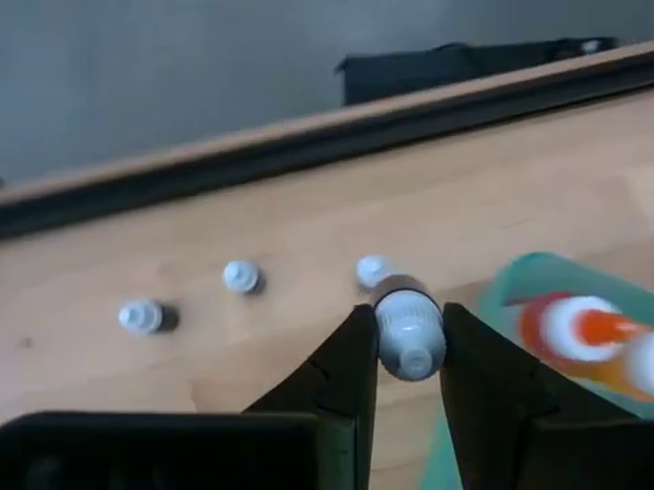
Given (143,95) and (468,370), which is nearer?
(468,370)

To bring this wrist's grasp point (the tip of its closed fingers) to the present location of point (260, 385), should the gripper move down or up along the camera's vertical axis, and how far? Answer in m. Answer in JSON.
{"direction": "down", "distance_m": 0.065}

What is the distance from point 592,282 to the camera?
0.277 meters

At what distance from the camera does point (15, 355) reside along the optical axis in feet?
0.902

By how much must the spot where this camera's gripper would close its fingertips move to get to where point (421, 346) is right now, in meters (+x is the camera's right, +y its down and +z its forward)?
(0.003, 0.000, -0.021)

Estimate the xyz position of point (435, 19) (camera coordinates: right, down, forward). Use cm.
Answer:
(29.2, -60.7, 117.1)

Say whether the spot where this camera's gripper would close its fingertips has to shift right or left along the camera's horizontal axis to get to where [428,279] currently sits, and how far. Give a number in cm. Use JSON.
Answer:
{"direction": "right", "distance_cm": 4.9}

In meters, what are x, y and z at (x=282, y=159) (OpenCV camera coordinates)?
(-0.028, -0.054, 0.285)

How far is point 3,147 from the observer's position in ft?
3.565

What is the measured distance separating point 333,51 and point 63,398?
107.6cm

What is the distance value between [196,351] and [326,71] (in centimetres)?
100.5

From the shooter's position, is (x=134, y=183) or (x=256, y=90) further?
(x=256, y=90)

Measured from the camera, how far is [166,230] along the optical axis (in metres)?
0.289

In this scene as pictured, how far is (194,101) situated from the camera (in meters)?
1.117

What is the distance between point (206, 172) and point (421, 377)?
22.8 centimetres

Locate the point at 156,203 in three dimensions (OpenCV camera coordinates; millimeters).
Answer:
(-110, -27, 292)

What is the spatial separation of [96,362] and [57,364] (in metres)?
0.023

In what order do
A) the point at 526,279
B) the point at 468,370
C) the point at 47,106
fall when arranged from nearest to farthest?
1. the point at 468,370
2. the point at 526,279
3. the point at 47,106

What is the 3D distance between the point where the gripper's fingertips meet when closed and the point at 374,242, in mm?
179

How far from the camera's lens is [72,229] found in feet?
0.950

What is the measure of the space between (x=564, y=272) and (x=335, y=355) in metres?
0.255

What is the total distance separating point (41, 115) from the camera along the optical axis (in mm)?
1106

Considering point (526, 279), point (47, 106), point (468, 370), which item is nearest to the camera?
point (468, 370)

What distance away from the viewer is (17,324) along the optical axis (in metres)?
0.278

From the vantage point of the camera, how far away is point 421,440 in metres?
0.261

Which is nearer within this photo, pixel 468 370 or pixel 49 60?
pixel 468 370

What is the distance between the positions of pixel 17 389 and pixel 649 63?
46.2 centimetres
